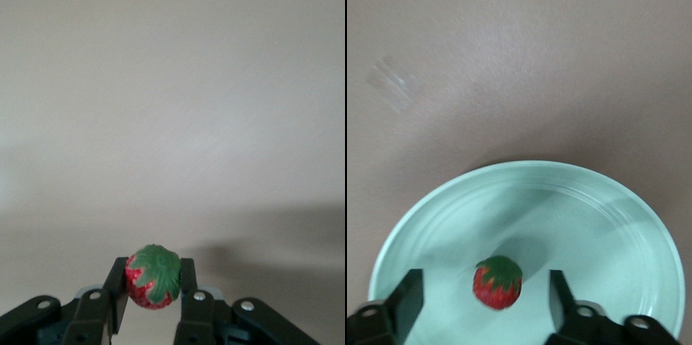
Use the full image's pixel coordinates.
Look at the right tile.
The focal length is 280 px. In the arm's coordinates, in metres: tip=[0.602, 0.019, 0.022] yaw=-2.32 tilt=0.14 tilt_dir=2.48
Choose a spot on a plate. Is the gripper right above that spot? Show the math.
Plate: at (616, 237)
Where the gripper would land: (486, 277)
Offset right in the image ≈ 0.085 m
Offset up in the image ≈ 0.015 m
Image right, in the arm's axes = (cos(yaw), sin(yaw)) = (cos(-2.32), sin(-2.32)) = (-0.681, -0.732)
Image up, in the arm's axes = (-sin(yaw), cos(yaw)) = (0.732, -0.681)
Move = offset right × image right + offset up × image up = 0.085 × (-0.681, -0.732) + 0.015 × (0.732, -0.681) = (-0.047, -0.072) m
New position = tip + move = (0.602, 0.019) + (-0.047, -0.072) = (0.555, -0.053) m
Distance to move = √((-0.047)² + (-0.072)²) = 0.086 m
Lined up (within 0.02 m)? 0.086 ≥ 0.02, so no
